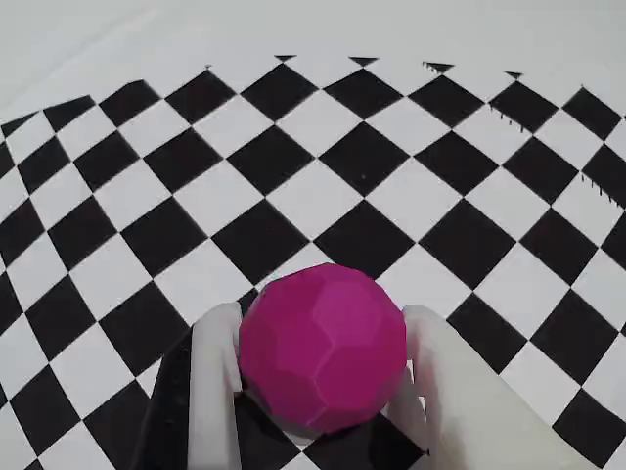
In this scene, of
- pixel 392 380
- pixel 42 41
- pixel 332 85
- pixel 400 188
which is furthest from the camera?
pixel 42 41

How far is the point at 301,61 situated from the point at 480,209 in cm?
8.4

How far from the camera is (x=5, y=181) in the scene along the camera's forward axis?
155 millimetres

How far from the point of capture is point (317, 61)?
0.184 meters

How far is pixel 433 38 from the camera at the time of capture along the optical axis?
194mm

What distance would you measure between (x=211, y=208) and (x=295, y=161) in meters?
0.029

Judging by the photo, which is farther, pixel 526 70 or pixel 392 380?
pixel 526 70

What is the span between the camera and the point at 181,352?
10.2 cm

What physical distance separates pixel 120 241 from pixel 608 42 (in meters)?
0.213

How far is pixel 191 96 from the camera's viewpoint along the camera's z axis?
0.573 feet

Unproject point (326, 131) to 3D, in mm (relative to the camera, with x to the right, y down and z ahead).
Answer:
(-8, -31, 166)

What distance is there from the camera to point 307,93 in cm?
17.5

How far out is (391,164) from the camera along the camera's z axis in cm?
15.9

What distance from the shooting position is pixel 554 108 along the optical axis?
0.176m

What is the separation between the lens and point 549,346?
0.421ft

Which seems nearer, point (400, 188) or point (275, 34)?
point (400, 188)

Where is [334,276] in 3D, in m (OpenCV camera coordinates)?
(-0.004, 0.009, 0.107)

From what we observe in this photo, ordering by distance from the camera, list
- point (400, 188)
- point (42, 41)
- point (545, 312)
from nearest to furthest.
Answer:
point (545, 312) → point (400, 188) → point (42, 41)

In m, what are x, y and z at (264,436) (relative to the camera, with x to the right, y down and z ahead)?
(-0.020, 0.048, 0.115)

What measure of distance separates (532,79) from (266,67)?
9.8 cm

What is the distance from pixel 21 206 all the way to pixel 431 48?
0.160 metres

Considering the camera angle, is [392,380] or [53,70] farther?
[53,70]

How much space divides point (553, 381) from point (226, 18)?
0.180 meters
